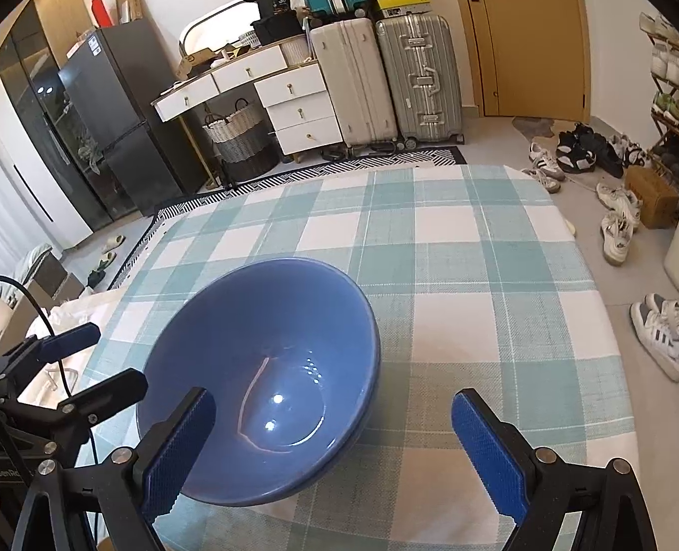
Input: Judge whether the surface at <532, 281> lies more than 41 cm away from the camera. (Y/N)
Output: N
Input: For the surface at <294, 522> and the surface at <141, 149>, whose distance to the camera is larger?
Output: surface at <141, 149>
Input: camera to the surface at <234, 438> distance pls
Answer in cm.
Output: 20.3
